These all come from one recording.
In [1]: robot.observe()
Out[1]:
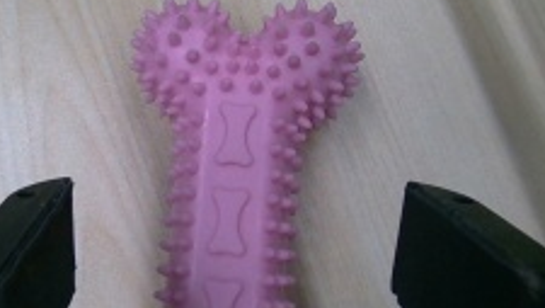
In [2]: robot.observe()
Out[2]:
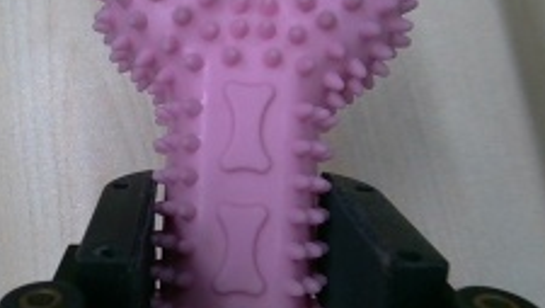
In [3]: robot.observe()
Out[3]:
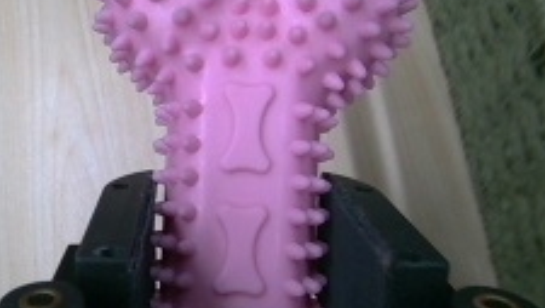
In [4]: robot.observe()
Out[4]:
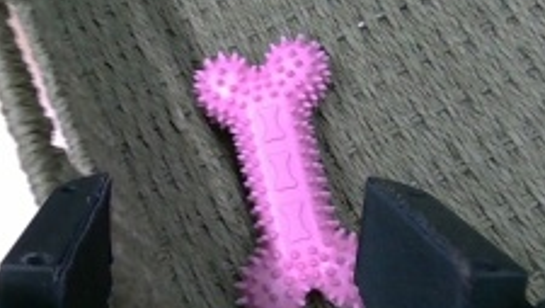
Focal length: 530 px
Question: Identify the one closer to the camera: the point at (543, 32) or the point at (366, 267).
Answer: The point at (366, 267)

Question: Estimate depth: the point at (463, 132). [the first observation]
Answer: 0.159 meters

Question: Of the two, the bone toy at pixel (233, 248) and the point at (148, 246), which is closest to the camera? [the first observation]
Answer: The bone toy at pixel (233, 248)

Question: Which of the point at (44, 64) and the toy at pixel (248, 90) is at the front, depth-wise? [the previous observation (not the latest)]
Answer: The toy at pixel (248, 90)

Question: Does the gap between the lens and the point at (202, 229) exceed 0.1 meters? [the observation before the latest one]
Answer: No

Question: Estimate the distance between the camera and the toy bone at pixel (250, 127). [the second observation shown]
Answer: 0.076 meters

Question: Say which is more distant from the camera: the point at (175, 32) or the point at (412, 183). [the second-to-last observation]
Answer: The point at (412, 183)

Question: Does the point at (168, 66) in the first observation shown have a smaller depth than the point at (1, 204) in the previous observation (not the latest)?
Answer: Yes

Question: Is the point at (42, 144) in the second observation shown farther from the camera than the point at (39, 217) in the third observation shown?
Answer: No

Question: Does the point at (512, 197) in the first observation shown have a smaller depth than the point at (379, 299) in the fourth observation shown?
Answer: No

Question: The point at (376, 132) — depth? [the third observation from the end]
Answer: 0.153 meters

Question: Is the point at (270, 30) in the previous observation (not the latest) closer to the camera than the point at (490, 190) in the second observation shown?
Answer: Yes

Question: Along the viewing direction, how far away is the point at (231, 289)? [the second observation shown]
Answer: 0.073 meters

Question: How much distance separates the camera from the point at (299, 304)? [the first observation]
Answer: 0.143 meters

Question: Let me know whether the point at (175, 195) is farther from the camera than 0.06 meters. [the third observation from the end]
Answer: Yes

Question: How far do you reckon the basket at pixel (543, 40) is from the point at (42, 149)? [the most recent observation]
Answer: 0.218 meters

